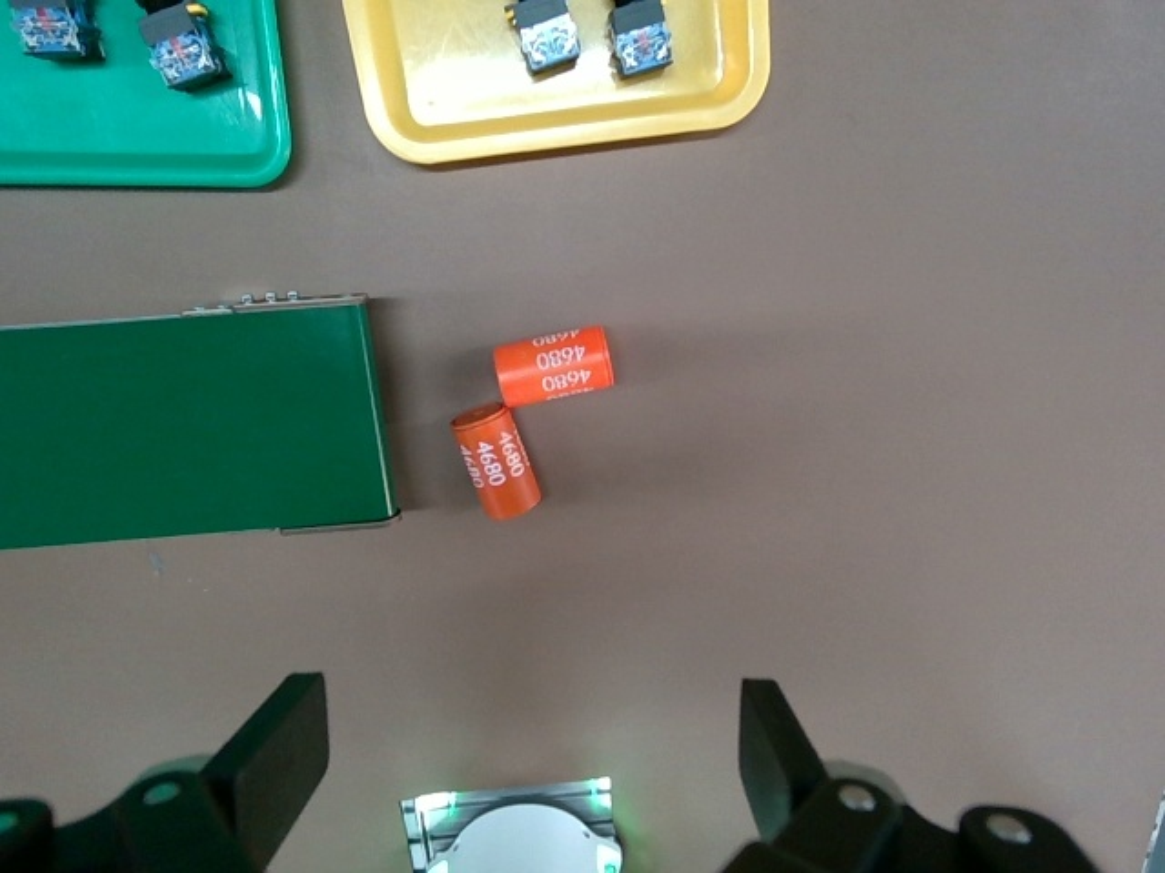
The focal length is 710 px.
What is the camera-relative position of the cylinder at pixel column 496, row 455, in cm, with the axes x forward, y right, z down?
(51.4, -6.6, 1.2)

